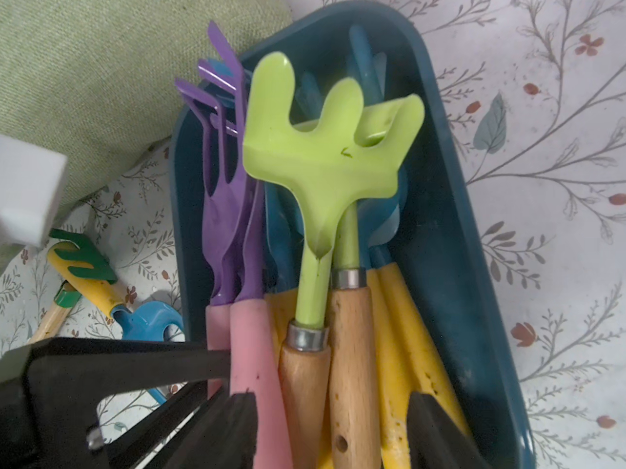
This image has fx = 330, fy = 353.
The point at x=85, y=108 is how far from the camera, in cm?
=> The depth is 22.0cm.
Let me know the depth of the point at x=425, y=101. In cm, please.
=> The point at x=425, y=101 sits about 14.4cm away.
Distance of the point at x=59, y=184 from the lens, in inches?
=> About 5.0in.
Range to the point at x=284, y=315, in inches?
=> 6.7in from the camera.
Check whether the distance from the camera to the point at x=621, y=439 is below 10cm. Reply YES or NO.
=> NO
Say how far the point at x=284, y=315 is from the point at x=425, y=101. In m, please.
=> Somewhere around 0.119m.
